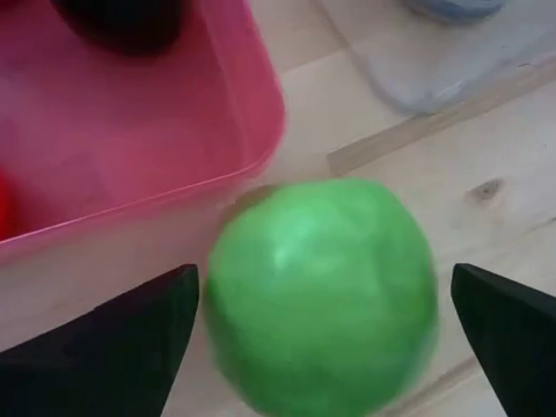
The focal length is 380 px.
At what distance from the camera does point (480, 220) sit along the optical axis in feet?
0.58

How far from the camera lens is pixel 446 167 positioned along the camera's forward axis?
0.18 m

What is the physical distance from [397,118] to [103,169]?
0.14m

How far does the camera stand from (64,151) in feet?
0.55

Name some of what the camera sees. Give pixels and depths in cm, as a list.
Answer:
- green apple [319, 294]: 9.9 cm
- pink tray [94, 138]: 16.8 cm

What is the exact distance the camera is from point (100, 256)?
0.16 m

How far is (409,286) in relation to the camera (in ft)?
0.35

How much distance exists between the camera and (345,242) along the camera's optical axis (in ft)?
0.34

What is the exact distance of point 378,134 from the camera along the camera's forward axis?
0.584ft

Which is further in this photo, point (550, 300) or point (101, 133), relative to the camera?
point (101, 133)

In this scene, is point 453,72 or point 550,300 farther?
point 453,72

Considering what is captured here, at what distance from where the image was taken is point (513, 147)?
183 millimetres

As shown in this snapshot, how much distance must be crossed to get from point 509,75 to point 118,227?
20.3 cm

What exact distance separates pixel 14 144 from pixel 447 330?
21.1cm

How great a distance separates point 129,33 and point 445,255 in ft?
0.55

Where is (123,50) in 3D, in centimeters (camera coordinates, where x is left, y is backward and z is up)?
(6.8, -16.8, 7.0)

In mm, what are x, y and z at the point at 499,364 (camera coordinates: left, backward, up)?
(-51, -83, -36)
